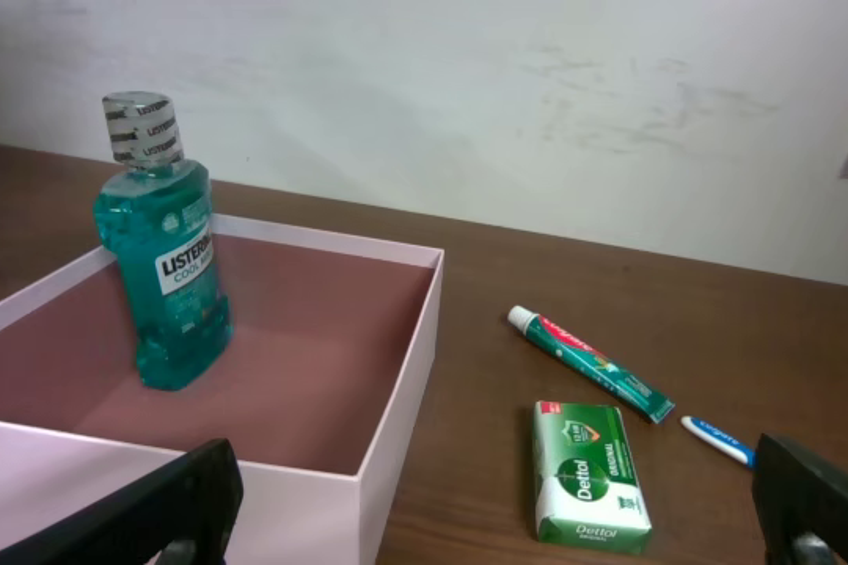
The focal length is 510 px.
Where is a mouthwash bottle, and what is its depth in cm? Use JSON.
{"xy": [151, 206], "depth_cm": 26.6}
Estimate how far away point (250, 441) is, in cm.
30.0
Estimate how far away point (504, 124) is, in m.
0.57
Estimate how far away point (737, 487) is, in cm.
31.7
